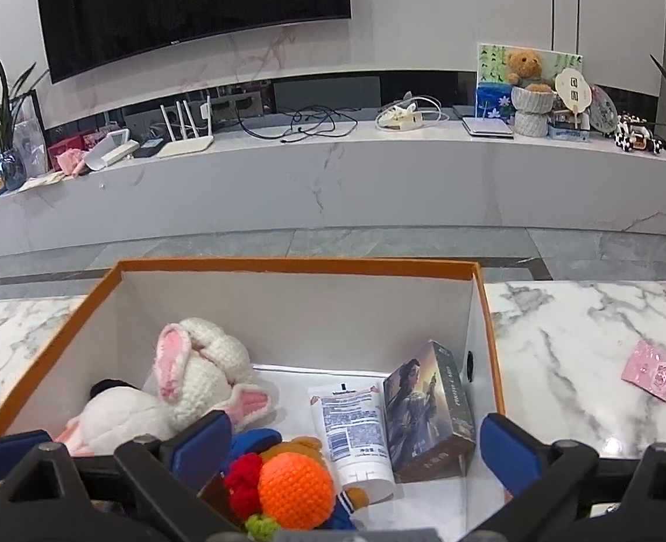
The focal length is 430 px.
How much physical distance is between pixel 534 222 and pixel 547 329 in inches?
43.71

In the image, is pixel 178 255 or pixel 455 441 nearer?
pixel 455 441

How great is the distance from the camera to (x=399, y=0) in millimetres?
1253

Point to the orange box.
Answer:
(486, 341)

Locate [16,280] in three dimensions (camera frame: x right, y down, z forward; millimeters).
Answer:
(-1335, 2, 1486)

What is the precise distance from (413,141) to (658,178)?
0.893m

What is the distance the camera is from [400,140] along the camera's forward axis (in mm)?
1291

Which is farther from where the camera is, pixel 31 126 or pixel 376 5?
pixel 31 126

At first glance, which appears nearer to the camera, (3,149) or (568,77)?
(568,77)

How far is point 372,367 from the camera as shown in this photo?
0.361 m

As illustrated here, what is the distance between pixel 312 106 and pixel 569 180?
0.947 m

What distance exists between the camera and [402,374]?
0.320 metres

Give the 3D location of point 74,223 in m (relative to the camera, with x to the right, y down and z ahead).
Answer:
(-1.052, -0.214, 1.554)

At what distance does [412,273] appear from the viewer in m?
0.302

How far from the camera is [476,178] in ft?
4.343

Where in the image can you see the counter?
(598, 364)

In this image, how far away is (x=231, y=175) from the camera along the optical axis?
4.603 ft

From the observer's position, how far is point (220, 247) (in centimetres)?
144.3

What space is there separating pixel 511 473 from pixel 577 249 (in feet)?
4.525
